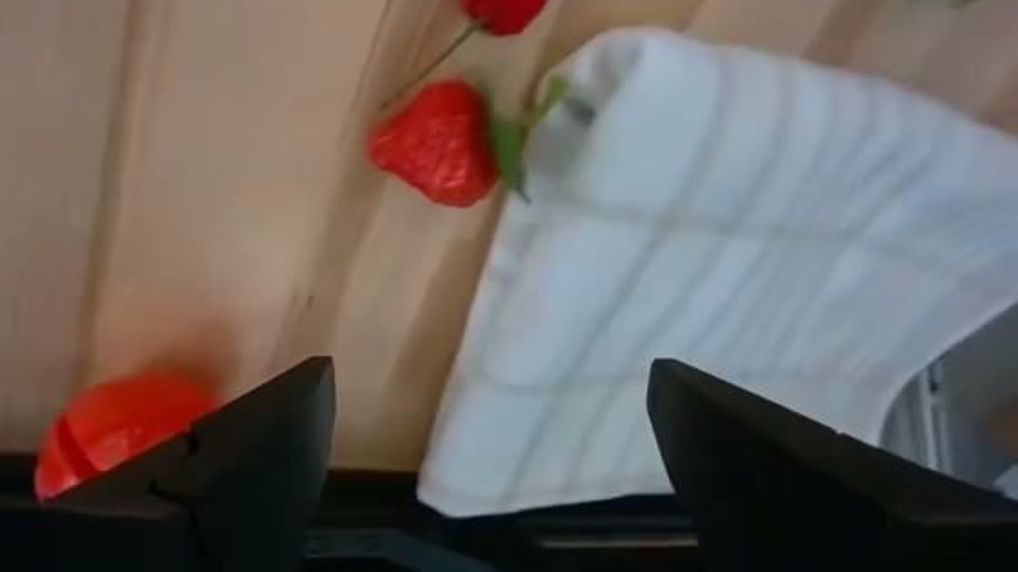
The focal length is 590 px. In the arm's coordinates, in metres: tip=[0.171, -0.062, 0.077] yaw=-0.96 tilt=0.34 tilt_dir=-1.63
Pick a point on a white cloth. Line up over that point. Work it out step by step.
White cloth: at (760, 235)
Going straight down, the gripper lands at: (400, 199)
Offset right in the image ≈ 0.105 m
Offset up in the image ≈ -0.010 m
Image right, in the arm's axes = (cos(yaw), sin(yaw)) = (cos(-0.96), sin(-0.96)) = (0.574, -0.819)
Image up, in the arm's axes = (-sin(yaw), cos(yaw)) = (0.819, 0.574)
Move = offset right × image right + offset up × image up = 0.105 × (0.574, -0.819) + (-0.010) × (0.819, 0.574) = (0.052, -0.092) m
Goal = tip + move = (0.171, -0.062) + (0.052, -0.092) = (0.223, -0.154) m
Distance to move = √(0.052² + (-0.092)²) = 0.106 m
Lined up before the move (within 0.02 m)? 0.106 ≥ 0.02, so no
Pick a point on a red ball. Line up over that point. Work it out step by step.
Red ball: at (139, 409)
Going straight down, the gripper lands at: (400, 199)
Offset right in the image ≈ -0.084 m
Offset up in the image ≈ -0.046 m
Image right, in the arm's axes = (cos(yaw), sin(yaw)) = (cos(-0.96), sin(-0.96)) = (0.574, -0.819)
Image up, in the arm's axes = (-sin(yaw), cos(yaw)) = (0.819, 0.574)
Move = offset right × image right + offset up × image up = -0.084 × (0.574, -0.819) + (-0.046) × (0.819, 0.574) = (-0.086, 0.042) m
Goal = tip + move = (0.171, -0.062) + (-0.086, 0.042) = (0.085, -0.020) m
Distance to move = √((-0.086)² + 0.042²) = 0.096 m
Lined up before the move (within 0.02 m)? 0.096 ≥ 0.02, so no
